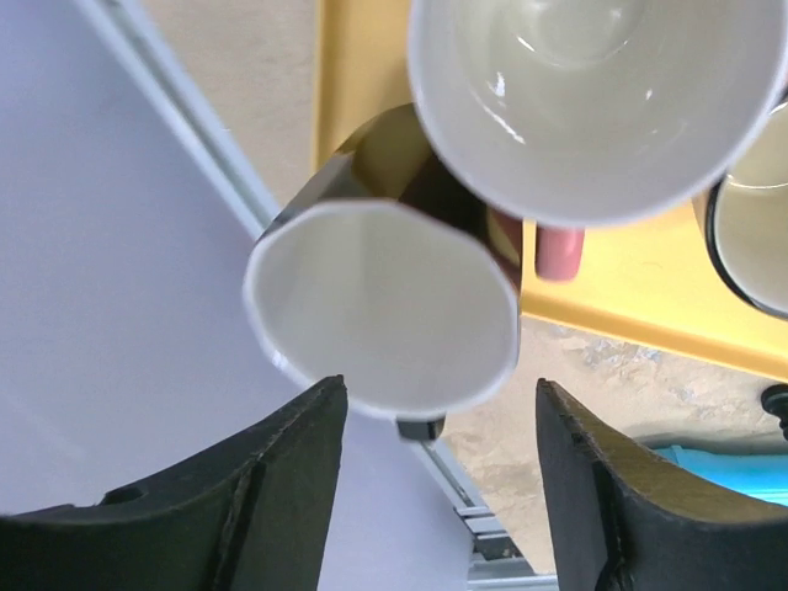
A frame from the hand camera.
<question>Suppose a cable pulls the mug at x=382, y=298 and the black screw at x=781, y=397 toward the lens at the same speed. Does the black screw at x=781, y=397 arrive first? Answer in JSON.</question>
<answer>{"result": "no"}</answer>
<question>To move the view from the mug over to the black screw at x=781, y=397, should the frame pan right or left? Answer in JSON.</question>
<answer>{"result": "right"}</answer>
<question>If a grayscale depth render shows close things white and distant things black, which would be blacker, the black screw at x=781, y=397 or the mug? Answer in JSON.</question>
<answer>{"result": "the black screw"}</answer>
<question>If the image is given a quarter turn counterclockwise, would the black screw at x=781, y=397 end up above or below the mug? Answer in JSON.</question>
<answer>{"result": "above"}</answer>
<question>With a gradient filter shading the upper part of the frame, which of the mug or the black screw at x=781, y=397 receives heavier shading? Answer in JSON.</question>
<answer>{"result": "the mug"}</answer>
